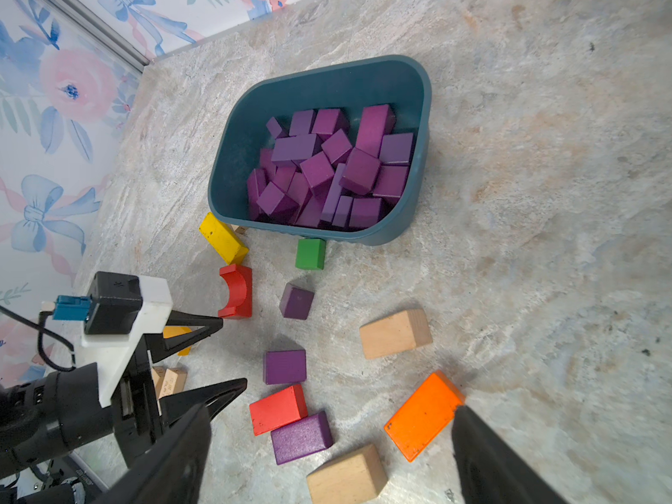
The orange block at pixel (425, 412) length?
6.5 cm
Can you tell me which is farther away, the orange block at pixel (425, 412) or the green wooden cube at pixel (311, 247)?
The green wooden cube
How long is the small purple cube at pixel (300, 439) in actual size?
6.2 cm
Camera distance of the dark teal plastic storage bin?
27.2 cm
